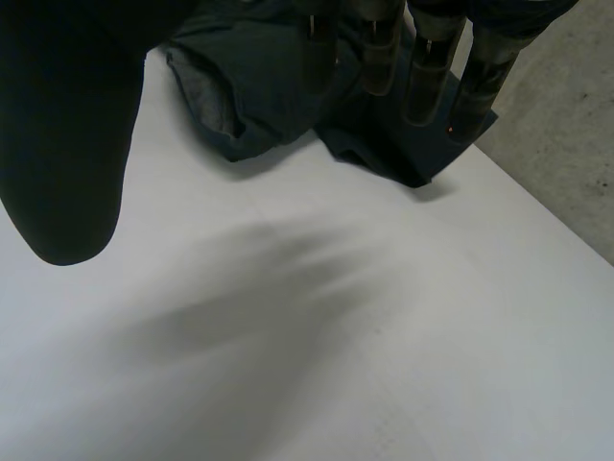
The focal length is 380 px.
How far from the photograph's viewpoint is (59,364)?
23.3 centimetres

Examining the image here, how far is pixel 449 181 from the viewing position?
54.1 cm

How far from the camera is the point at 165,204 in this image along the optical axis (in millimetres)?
344

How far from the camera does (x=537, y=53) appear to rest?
0.590 m

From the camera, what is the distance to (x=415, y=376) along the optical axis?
311mm

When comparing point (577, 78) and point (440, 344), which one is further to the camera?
point (577, 78)

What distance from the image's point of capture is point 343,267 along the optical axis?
1.193ft

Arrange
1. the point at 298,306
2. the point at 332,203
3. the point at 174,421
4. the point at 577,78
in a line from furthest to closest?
the point at 577,78
the point at 332,203
the point at 298,306
the point at 174,421

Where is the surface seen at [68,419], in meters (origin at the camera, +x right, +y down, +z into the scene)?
(-0.137, 0.111, 0.217)

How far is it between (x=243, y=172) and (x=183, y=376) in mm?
223

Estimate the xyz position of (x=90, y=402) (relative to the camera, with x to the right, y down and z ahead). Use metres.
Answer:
(-0.129, 0.106, 0.226)

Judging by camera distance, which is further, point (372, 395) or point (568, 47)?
point (568, 47)

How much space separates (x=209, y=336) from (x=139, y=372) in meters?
0.051

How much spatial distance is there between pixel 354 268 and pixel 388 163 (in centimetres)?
19.8

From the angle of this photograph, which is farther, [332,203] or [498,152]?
[498,152]

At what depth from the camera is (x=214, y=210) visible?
1.172 ft

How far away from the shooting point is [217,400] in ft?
0.824

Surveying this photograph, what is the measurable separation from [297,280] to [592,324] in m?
0.361

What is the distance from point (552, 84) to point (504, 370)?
47.2 centimetres

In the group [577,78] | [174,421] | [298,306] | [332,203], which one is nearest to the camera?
[174,421]

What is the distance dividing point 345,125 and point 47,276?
38.9 centimetres

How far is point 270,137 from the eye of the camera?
0.411 meters

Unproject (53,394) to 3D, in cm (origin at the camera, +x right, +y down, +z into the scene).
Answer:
(-14.9, 9.9, 22.2)
